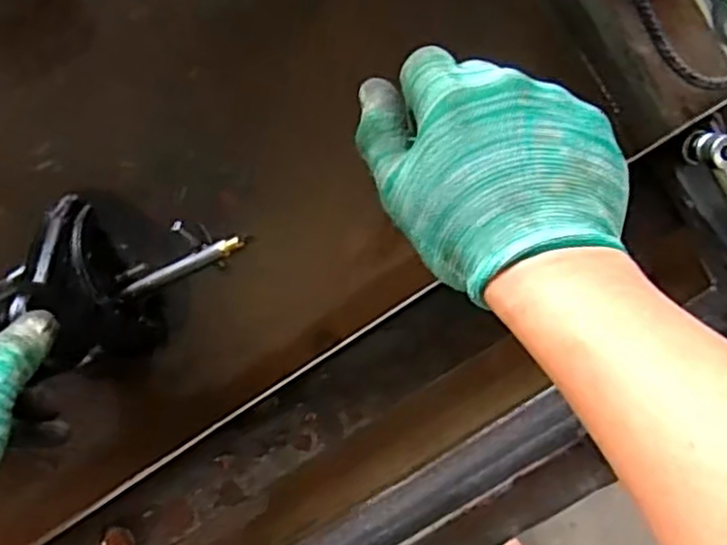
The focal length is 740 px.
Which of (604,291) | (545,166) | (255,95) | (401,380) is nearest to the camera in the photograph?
(604,291)

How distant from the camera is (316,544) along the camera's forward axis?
50.0 cm

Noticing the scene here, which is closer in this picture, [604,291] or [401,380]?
[604,291]

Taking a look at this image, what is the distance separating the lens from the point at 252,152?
1.932ft

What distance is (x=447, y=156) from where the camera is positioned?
325 mm

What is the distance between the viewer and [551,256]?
0.307 meters

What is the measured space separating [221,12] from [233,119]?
81 millimetres

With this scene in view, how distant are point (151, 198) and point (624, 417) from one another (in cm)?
44.3

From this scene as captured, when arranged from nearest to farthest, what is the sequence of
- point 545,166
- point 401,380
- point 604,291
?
point 604,291
point 545,166
point 401,380

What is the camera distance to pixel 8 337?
1.307ft

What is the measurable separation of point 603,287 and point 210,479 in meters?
0.255

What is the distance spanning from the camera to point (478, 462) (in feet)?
1.528

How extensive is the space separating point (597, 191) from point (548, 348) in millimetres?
87

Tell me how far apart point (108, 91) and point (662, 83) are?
414mm

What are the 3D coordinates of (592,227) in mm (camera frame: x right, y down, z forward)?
(102, -20, 322)

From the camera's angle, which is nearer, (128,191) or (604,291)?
(604,291)

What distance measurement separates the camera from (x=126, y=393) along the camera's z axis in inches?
22.09

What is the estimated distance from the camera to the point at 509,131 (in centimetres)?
32.1

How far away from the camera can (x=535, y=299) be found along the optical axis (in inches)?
11.55

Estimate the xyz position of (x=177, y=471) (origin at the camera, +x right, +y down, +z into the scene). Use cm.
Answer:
(-10.6, 11.4, 42.7)

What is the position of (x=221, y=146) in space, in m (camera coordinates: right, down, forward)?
(-0.112, -0.100, 0.590)

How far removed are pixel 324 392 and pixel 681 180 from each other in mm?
223

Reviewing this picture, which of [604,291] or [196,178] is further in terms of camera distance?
[196,178]
